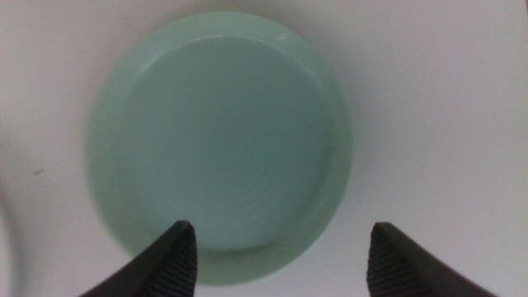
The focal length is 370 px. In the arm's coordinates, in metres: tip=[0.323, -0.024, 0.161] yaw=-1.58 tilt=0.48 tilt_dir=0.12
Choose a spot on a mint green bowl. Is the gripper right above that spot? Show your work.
Mint green bowl: pixel (219, 140)
Where the gripper would land: (286, 221)
Offset right in the image ≈ -0.050 m
Offset up in the image ≈ 0.059 m
Image right, in the arm's axes = (cos(yaw), sin(yaw)) = (cos(-1.58), sin(-1.58)) = (-0.009, -1.000)
Image up, in the arm's axes = (-sin(yaw), cos(yaw)) = (1.000, -0.009)
Move = offset right × image right + offset up × image up = -0.050 × (-0.009, -1.000) + 0.059 × (1.000, -0.009) = (0.059, 0.049) m
Target = tip + move = (0.323, -0.024) + (0.059, 0.049) = (0.382, 0.025) m
Distance to move = √(0.059² + 0.049²) = 0.077 m
Lined up (within 0.02 m)? 0.077 ≥ 0.02, so no
